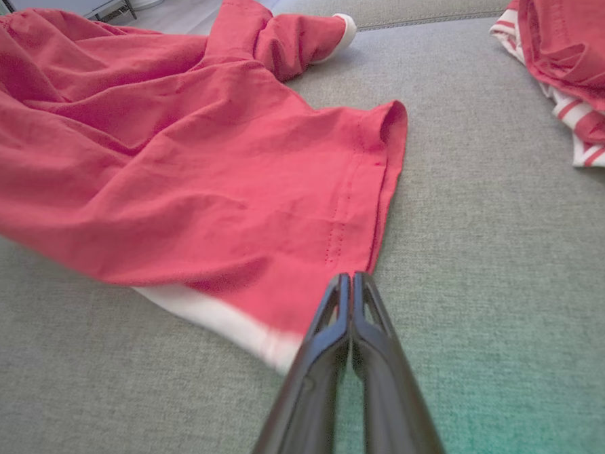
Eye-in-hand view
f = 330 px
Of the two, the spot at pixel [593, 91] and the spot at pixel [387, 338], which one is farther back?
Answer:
the spot at pixel [593, 91]
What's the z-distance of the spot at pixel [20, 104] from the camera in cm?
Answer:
17.2 cm or so.
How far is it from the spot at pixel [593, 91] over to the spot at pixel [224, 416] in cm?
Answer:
Roughly 21.1 cm.
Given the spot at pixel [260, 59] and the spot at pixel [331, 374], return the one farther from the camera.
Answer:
My answer is the spot at pixel [260, 59].
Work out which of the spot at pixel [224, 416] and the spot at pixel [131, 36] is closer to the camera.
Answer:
It looks like the spot at pixel [224, 416] is nearer.
